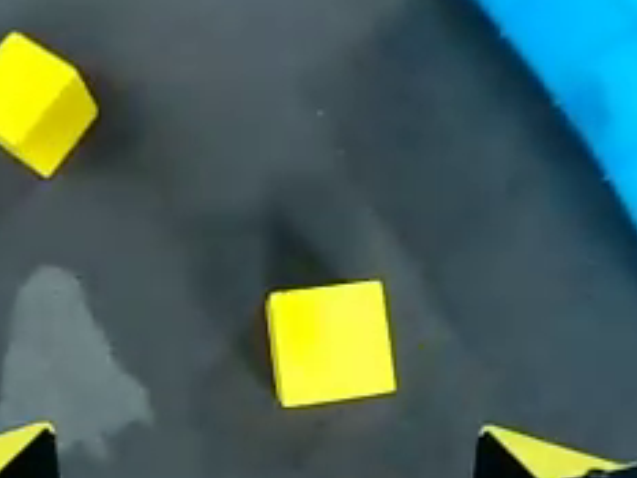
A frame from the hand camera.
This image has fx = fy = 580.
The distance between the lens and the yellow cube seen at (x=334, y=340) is 14.8 cm.
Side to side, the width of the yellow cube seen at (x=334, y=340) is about 3.1 cm.
